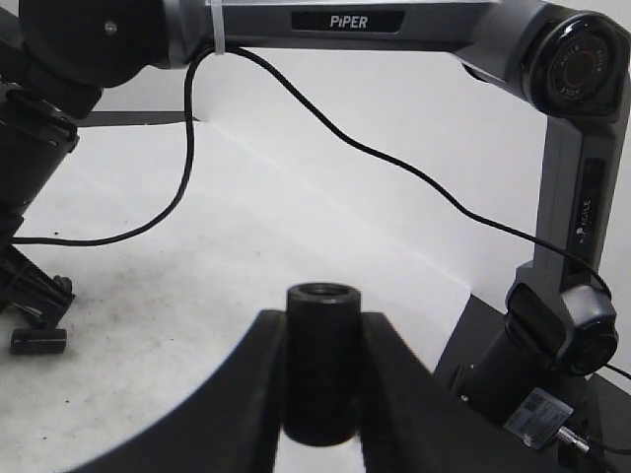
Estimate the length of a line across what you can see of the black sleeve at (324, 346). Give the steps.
Real size ≈ 3.5 cm
Edge pixels: (321, 447), (326, 283)
Apparent size = √((326 - 321)² + (447 - 283)²) = 164 px
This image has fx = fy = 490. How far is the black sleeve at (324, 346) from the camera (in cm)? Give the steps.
Depth = focal length × real size / apparent size = 490 × 3.5 / 164 = 10.5 cm
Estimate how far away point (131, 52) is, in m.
0.279
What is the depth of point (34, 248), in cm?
45.1
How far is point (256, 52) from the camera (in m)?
0.826
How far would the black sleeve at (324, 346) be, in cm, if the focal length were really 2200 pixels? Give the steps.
Depth = focal length × real size / apparent size = 2200 × 3.5 / 164 = 47.0 cm
